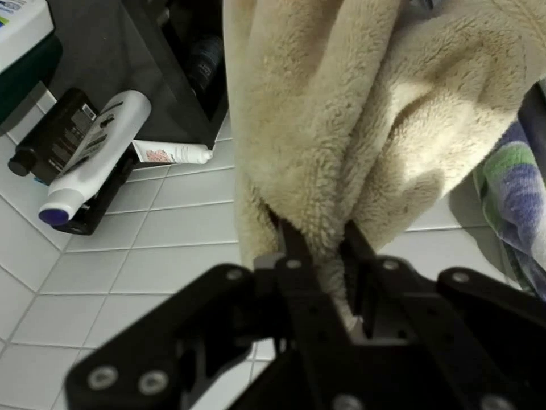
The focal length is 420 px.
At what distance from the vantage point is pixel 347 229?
16.2cm

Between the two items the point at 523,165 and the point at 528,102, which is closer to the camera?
the point at 523,165

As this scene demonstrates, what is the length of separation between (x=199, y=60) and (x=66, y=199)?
0.407 metres

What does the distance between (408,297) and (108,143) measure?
496 mm

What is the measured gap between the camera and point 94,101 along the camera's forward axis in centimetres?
64.2

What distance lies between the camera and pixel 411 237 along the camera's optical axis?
0.451 metres

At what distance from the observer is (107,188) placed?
0.650 meters

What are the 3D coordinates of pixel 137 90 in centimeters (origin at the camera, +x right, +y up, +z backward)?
(-20.3, 17.2, -61.4)

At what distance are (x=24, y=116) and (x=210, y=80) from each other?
0.307m

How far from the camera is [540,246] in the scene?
1.004ft

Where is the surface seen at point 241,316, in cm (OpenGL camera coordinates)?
(-0.9, -3.1, -11.7)

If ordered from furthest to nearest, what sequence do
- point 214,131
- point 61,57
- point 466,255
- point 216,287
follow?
point 214,131 → point 61,57 → point 466,255 → point 216,287

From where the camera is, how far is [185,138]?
0.656 meters

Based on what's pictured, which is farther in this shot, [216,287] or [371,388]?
[216,287]

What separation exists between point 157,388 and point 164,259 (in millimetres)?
486

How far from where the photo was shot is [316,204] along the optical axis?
0.499 feet

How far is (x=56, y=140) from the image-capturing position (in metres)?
0.569

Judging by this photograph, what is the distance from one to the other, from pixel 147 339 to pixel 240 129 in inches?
4.08

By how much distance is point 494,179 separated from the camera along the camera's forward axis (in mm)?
359

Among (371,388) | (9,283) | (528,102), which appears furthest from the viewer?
(9,283)

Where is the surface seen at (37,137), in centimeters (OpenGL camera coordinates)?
(-32.0, 9.2, -54.7)

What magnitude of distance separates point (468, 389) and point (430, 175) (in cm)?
10.1

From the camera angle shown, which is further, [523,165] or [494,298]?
[523,165]
